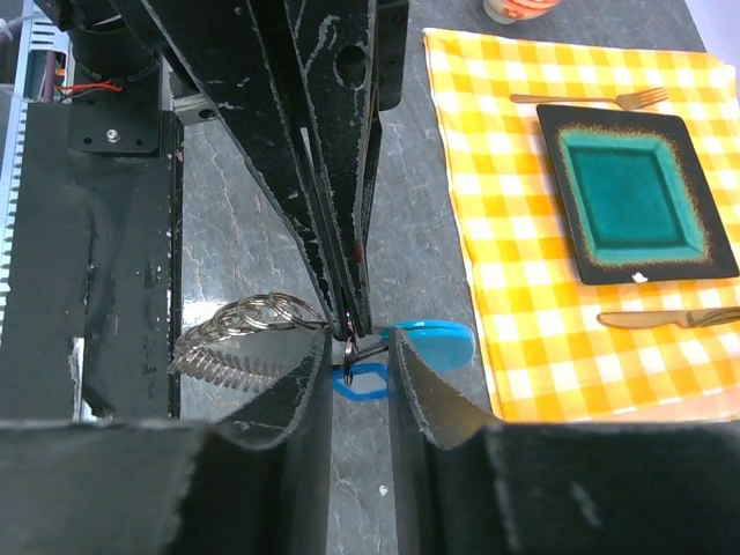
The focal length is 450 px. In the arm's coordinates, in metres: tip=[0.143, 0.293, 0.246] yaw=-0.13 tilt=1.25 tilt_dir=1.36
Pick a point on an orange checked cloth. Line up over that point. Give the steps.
Orange checked cloth: at (559, 367)
Where the gripper would land: (295, 407)
Gap right in the picture ≈ 0.239 m
Gap up in the picture ≈ 0.039 m
Picture right, in the arm's axes = (cos(yaw), sin(yaw)) = (cos(-0.13), sin(-0.13)) = (0.992, -0.130)
Picture up, in the arm's axes = (-sin(yaw), cos(yaw)) = (0.130, 0.992)
Move = gap right · picture right + gap up · picture up = 0.239 · (0.992, -0.130) + 0.039 · (0.130, 0.992) = (0.242, 0.008) m
Target = tip + move = (0.143, 0.293) + (0.242, 0.008) = (0.385, 0.301) m
Length of the move = √(0.242² + 0.008²) = 0.242 m
Lined up before the move (within 0.02 m)? 0.242 ≥ 0.02, so no
